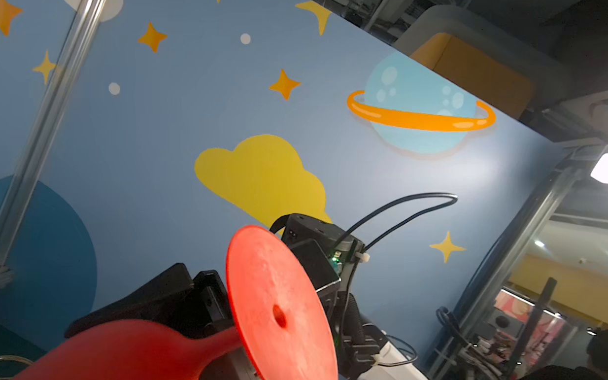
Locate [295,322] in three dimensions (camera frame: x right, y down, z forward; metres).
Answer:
(-0.004, 0.051, 0.134)

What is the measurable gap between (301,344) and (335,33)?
0.734m

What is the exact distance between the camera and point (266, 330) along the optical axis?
0.365ft

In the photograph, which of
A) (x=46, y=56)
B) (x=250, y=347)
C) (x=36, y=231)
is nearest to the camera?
(x=250, y=347)

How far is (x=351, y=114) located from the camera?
777 mm

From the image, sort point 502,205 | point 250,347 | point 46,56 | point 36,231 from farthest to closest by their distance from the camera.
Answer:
point 502,205 > point 36,231 > point 46,56 > point 250,347

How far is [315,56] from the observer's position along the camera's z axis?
2.484 feet

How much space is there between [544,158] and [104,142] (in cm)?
98.1

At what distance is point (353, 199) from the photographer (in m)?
0.789

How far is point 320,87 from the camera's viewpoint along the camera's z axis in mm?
763

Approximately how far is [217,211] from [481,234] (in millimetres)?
605

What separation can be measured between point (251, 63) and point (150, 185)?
1.120 feet

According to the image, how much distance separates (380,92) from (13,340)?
0.960 metres

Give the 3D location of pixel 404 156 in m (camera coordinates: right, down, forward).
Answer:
(0.212, -0.064, 0.802)

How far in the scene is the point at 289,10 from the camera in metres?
0.742

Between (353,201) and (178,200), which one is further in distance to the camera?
(353,201)

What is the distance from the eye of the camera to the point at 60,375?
121 mm

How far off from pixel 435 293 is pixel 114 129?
0.823 meters

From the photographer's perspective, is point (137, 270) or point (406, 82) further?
point (406, 82)

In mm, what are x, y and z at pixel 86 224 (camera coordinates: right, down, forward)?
(-511, 74, 695)

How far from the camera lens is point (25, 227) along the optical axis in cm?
67.2

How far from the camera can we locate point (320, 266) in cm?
19.1
